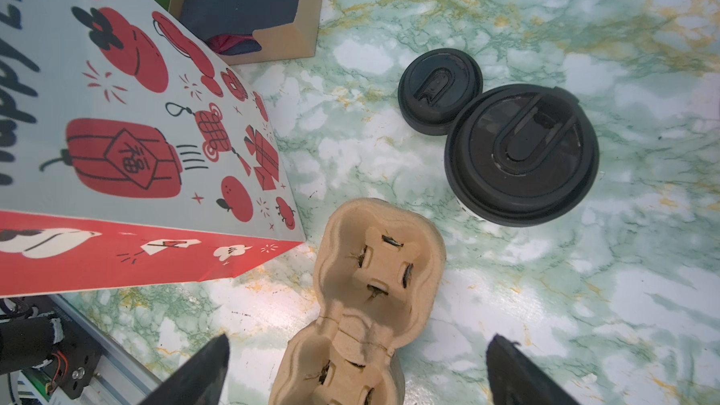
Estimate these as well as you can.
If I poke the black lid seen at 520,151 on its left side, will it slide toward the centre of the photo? No
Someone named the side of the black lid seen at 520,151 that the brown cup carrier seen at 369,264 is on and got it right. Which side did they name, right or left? Left
